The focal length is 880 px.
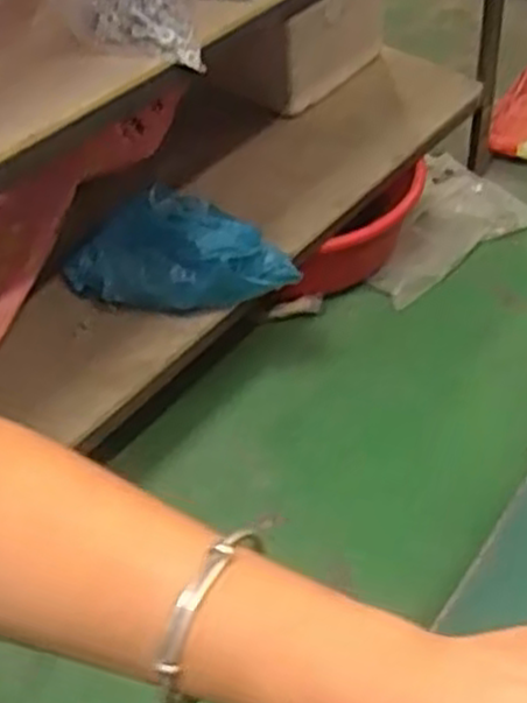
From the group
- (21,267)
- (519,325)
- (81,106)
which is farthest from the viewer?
(519,325)

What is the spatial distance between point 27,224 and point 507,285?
747 mm

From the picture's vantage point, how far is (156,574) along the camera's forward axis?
31.0 cm

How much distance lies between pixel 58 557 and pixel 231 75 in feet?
4.182

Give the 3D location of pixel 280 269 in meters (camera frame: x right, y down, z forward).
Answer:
(0.022, -0.104, 1.110)

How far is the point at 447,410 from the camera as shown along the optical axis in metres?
1.257

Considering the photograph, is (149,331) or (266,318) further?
(266,318)

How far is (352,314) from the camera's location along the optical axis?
4.610 feet

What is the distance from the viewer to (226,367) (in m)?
1.383

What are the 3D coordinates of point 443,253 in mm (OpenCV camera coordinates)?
(307, -167, 1479)

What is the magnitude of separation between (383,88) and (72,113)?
2.586ft

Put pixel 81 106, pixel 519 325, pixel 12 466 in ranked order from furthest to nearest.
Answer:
pixel 519 325
pixel 81 106
pixel 12 466

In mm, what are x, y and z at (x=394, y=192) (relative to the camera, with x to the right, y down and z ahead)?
(208, -253, 1379)

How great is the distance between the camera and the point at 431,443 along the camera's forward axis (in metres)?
1.242

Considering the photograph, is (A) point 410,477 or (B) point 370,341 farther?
(B) point 370,341

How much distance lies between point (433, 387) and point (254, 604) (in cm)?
101.6

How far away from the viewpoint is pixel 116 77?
2.831 ft

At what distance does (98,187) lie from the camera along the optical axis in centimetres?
133.6

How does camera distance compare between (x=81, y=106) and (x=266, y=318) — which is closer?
(x=81, y=106)

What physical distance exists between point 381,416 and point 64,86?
2.170 ft

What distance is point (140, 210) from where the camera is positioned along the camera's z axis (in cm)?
114.0

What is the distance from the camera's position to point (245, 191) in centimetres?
136.8

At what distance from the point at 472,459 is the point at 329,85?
65.7 centimetres
